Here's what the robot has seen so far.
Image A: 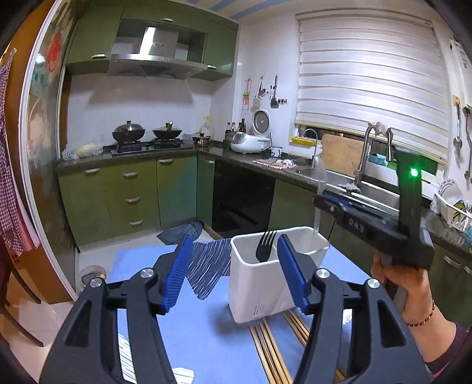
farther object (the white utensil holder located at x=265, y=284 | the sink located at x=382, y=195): The sink.
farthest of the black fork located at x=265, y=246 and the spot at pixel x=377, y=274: The black fork located at x=265, y=246.
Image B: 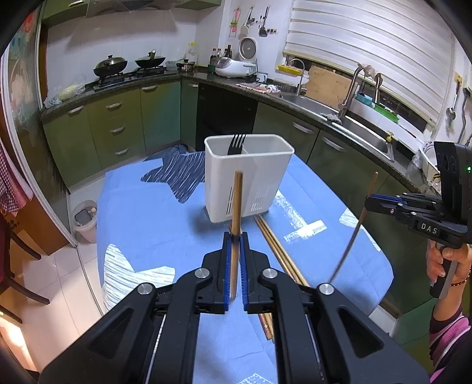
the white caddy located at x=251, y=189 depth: 0.316 m.
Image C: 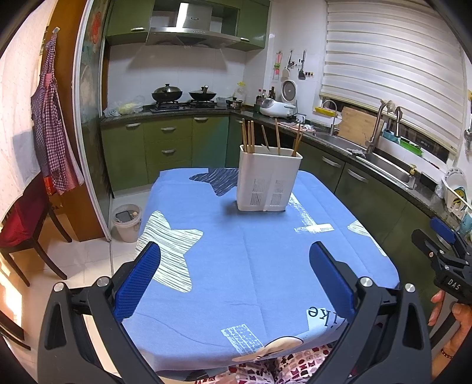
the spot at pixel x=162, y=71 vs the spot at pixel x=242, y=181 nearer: The spot at pixel x=242, y=181.
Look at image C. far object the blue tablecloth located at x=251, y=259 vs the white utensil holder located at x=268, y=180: The white utensil holder.
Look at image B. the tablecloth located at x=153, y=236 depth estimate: 0.313 m.
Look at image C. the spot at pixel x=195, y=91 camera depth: 1.725 m.
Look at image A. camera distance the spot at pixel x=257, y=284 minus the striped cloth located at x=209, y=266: -0.181 m.
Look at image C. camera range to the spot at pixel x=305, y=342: 0.192 m.
